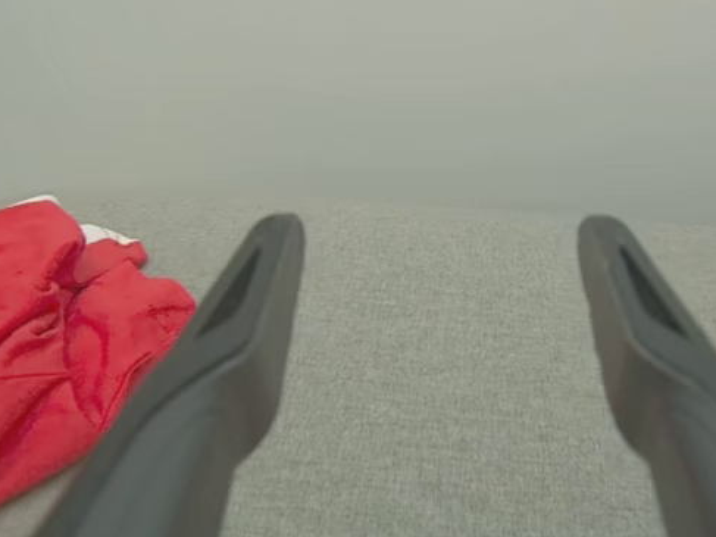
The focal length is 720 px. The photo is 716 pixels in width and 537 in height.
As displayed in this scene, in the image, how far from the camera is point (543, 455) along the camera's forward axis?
0.25 meters

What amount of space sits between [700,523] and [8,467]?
9.28 inches

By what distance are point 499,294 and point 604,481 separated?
0.12m

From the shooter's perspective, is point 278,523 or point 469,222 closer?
point 278,523

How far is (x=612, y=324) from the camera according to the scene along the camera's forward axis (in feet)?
0.28

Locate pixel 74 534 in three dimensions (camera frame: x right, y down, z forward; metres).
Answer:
(-0.024, 0.022, 0.067)

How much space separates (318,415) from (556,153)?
0.48 m

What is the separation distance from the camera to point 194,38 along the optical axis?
69.6 cm

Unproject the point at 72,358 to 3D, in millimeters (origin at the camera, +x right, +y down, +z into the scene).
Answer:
(-102, 31, 280)

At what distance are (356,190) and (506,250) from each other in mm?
384

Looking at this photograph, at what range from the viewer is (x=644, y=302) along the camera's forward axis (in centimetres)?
8.6

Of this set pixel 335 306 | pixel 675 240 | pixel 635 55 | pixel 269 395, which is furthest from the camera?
pixel 635 55

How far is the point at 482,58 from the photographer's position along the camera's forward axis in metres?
0.64

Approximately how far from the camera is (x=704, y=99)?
0.62 meters

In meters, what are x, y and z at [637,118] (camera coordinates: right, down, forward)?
(0.261, -0.140, 0.641)

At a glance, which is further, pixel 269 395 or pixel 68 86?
pixel 68 86

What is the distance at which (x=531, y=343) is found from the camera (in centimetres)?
30.4

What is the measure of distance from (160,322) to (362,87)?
440 mm

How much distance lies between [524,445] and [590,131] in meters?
0.47

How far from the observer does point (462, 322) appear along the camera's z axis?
31.9cm

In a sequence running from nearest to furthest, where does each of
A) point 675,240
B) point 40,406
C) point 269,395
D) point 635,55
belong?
point 269,395 → point 40,406 → point 675,240 → point 635,55

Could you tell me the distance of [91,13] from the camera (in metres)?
0.70

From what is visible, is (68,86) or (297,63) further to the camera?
(68,86)
